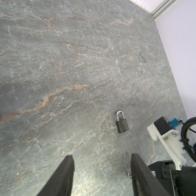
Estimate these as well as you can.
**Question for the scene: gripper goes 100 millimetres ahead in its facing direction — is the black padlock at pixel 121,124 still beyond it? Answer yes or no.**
Yes

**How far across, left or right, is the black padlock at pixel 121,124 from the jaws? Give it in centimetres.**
5.7 centimetres right, more or less.

